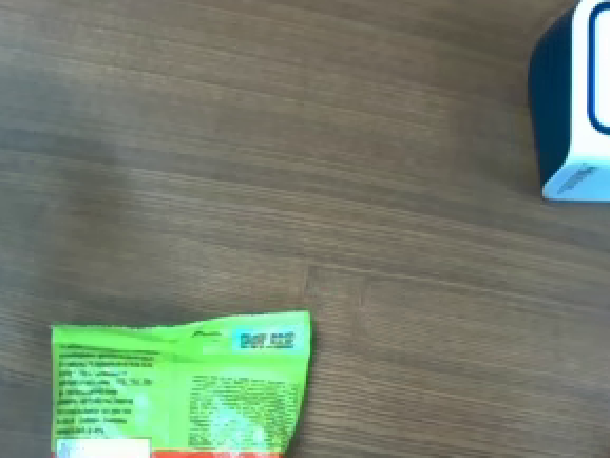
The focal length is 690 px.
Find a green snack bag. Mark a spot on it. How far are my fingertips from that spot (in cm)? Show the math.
Where the fingertips would meet: at (294, 438), depth ≈ 9.5 cm
Green snack bag: at (180, 395), depth ≈ 36.2 cm
Forward = object depth − fingertip depth = 36.2 − 9.5 = 26.7 cm
Right of the fingertips ≈ -6.3 cm
Down from the fingertips ≈ 7.2 cm
Distance = √(forward² + right² + down²) = √(26.7² + (-6.3)² + 7.2²) = 28.4 cm
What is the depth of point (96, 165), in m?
0.424
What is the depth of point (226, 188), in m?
0.435
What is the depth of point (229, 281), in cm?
41.5
